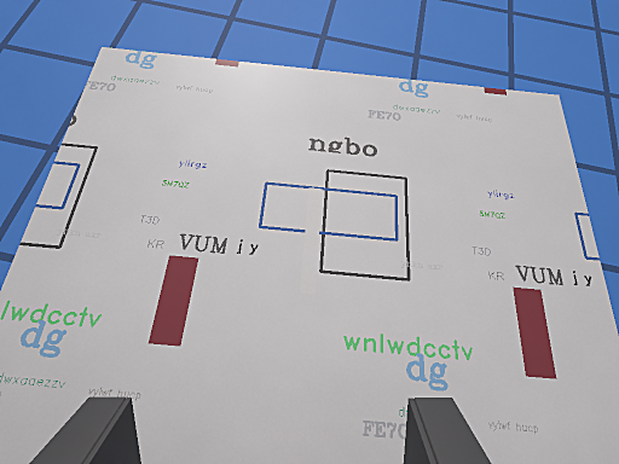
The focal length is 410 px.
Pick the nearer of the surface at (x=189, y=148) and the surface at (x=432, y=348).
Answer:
The surface at (x=432, y=348), it seems.
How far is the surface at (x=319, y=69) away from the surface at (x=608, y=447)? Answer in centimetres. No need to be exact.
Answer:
I'd say 18 centimeters.
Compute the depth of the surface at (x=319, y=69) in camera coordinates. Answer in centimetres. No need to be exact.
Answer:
Estimated at 19 centimeters.
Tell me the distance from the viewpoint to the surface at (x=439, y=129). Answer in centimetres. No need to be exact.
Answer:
I'd say 17 centimeters.
